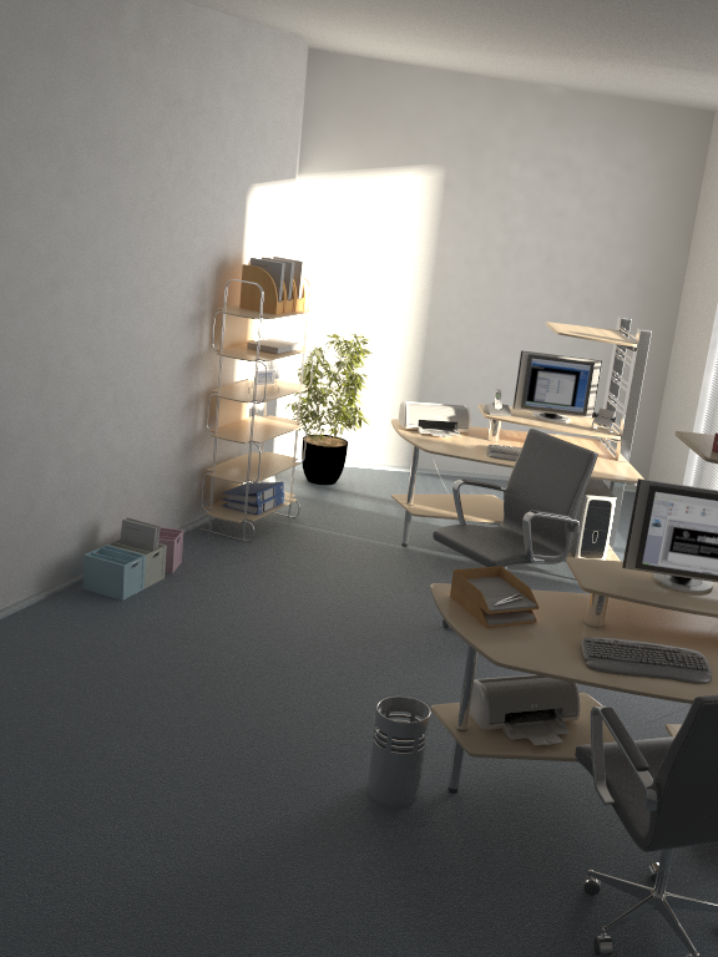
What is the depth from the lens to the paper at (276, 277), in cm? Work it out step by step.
Edges: (251, 258), (282, 301)
Physical span across the line of sight: about 31.2 cm
Apparent span = sqrt((282 - 251)^2 + (301 - 258)^2) = 53 px
Focal length: about 1110 px
Depth = focal length * physical span / apparent span = 1110 * 31.2 / 53 = 653.4 cm
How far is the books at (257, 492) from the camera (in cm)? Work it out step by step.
Edges: (223, 494), (284, 492)
Physical span across the line of sight: about 38.2 cm
Apparent span = sqrt((284 - 223)^2 + (494 - 492)^2) = 61 px
Depth = focal length * physical span / apparent span = 1110 * 38.2 / 61 = 695.1 cm
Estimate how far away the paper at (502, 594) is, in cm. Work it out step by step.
Edges: (468, 581), (535, 607)
Physical span across the line of sight: about 28.1 cm
Apparent span = sqrt((535 - 468)^2 + (607 - 581)^2) = 72 px
Depth = focal length * physical span / apparent span = 1110 * 28.1 / 72 = 433.2 cm
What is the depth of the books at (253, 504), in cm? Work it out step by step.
Edges: (222, 504), (284, 503)
Physical span across the line of sight: about 39.0 cm
Apparent span = sqrt((284 - 222)^2 + (504 - 503)^2) = 62 px
Depth = focal length * physical span / apparent span = 1110 * 39.0 / 62 = 698.2 cm
